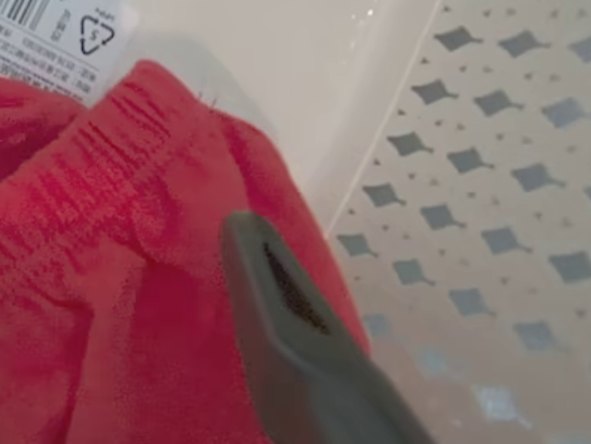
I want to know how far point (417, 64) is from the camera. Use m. Close to 0.167 m.
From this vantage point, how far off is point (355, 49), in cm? Point (355, 49) sits about 17.7 cm away.
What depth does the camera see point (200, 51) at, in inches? 6.6 in.
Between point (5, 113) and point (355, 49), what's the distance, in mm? Straight line: 83 mm.
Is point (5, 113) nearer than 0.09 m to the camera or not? Nope
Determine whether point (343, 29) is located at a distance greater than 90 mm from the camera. Yep
